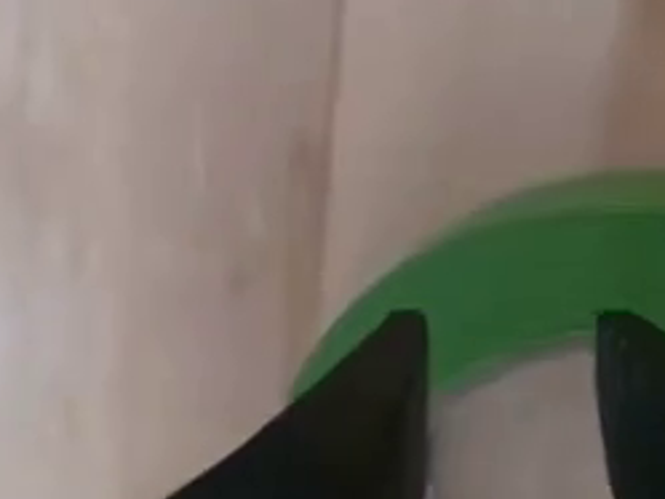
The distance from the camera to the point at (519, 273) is 124 mm.
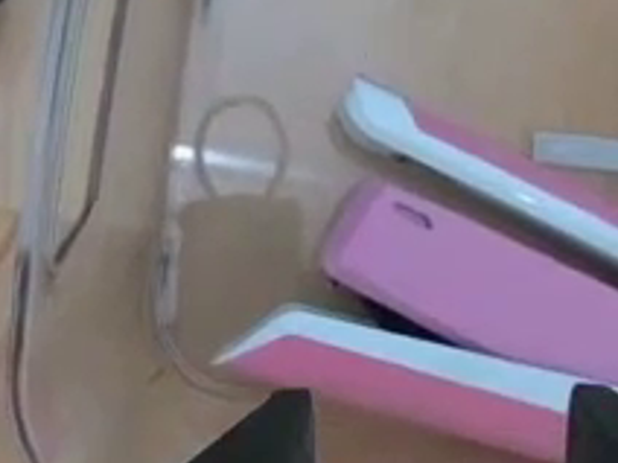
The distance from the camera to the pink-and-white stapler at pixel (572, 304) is 240 mm.
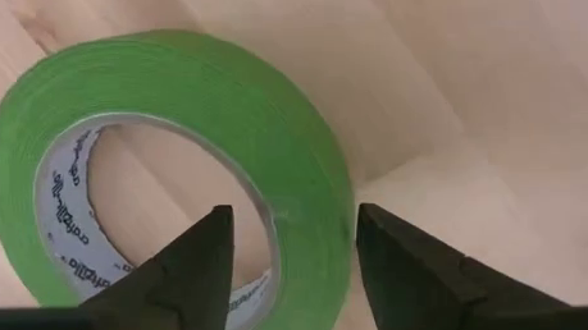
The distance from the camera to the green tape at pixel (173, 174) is 143 mm.
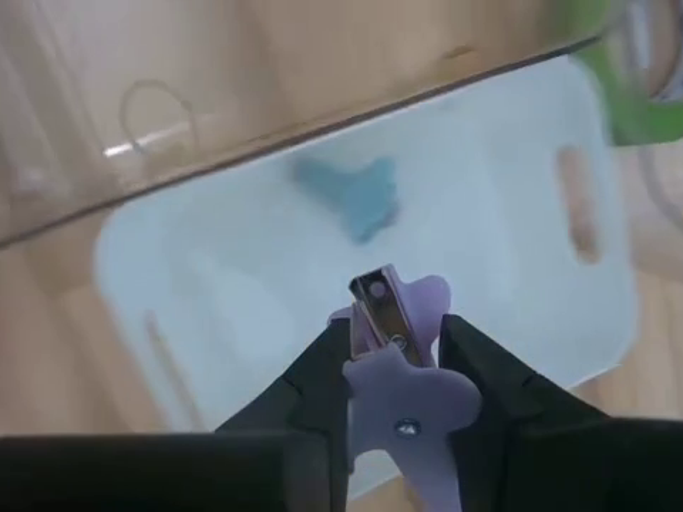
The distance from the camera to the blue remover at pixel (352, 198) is 246 mm.
